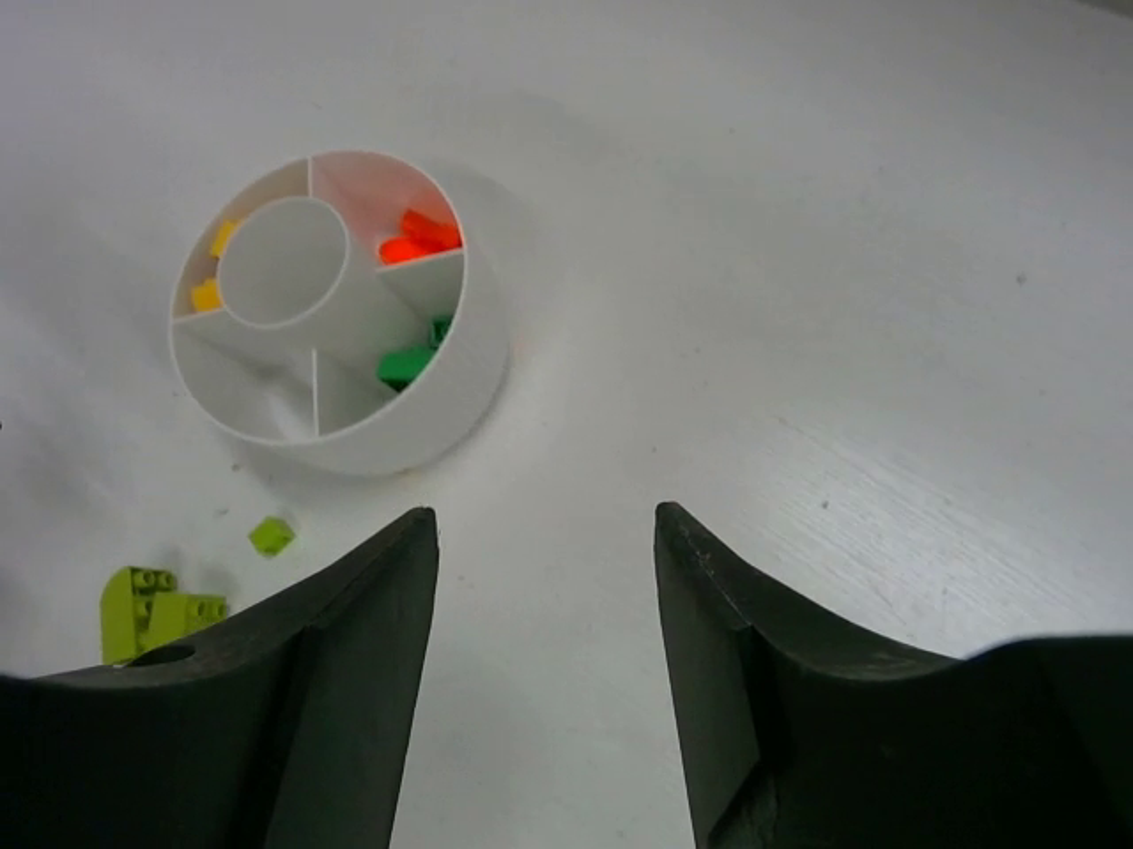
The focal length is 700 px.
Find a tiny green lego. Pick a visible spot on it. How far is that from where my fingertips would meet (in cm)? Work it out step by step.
Where the fingertips would meet: pixel (545, 520), depth ~ 14.9 cm
Tiny green lego: pixel (399, 367), depth ~ 32.3 cm
Ahead = object depth - fingertip depth = 32.3 - 14.9 = 17.4 cm
Right of the fingertips ~ -7.4 cm
Down from the fingertips ~ -4.8 cm
Distance = sqrt(ahead**2 + right**2 + down**2) = sqrt(17.4**2 + (-7.4)**2 + (-4.8)**2) = 19.5 cm
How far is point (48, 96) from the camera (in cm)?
52.9
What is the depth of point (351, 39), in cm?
48.5
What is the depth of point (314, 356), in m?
0.304
